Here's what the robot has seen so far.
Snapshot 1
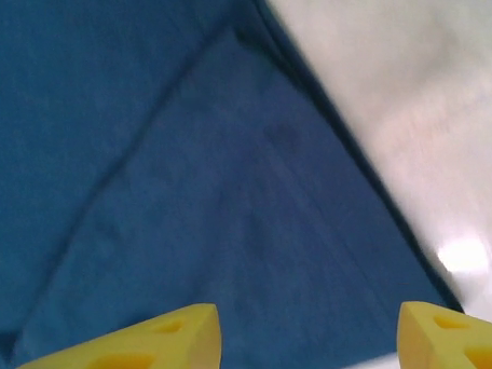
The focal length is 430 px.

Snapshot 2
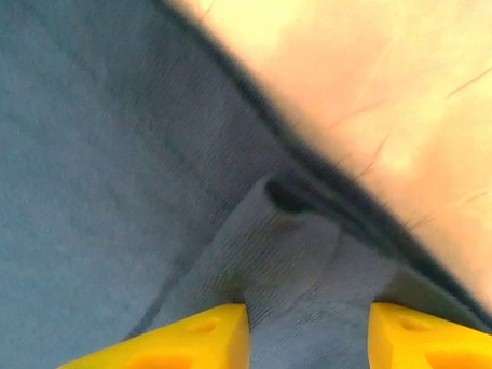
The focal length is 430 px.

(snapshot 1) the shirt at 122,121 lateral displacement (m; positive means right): -0.067
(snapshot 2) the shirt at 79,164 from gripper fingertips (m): 0.062
